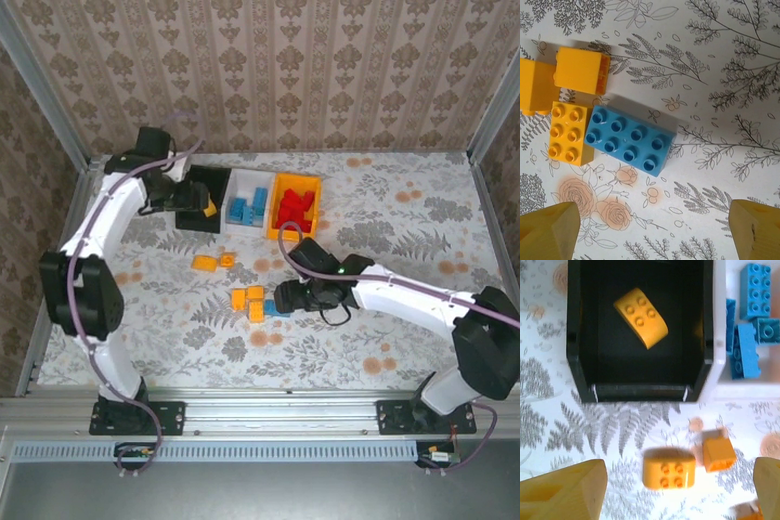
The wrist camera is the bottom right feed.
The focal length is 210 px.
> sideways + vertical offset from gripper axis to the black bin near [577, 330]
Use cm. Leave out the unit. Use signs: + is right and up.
-8.0, 4.2
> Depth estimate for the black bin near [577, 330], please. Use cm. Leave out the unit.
16.4
